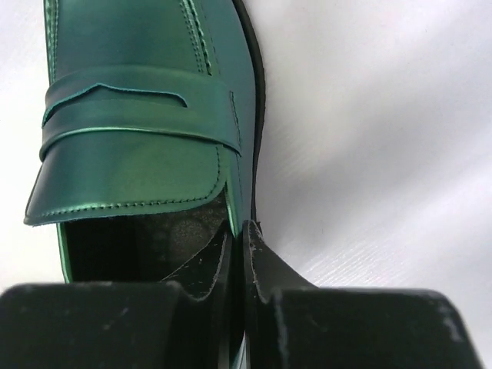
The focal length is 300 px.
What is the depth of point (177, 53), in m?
0.125
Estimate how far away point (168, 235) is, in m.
0.181
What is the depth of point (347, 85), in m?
0.170
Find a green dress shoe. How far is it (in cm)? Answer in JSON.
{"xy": [152, 119], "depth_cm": 11.3}
